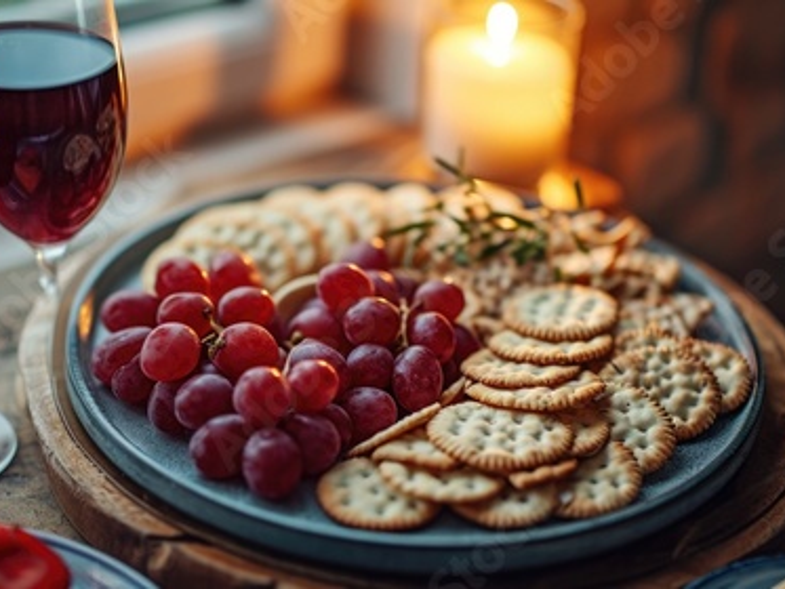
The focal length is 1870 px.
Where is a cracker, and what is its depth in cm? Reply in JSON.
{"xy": [541, 394], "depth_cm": 78.0}
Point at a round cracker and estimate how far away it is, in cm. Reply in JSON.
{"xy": [499, 436], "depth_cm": 76.1}
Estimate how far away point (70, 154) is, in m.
0.794
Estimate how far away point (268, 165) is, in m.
1.175
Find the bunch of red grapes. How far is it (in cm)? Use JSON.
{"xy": [278, 362], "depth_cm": 80.0}
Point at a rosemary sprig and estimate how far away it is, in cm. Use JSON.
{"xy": [480, 228], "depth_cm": 92.5}
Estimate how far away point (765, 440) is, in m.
0.820
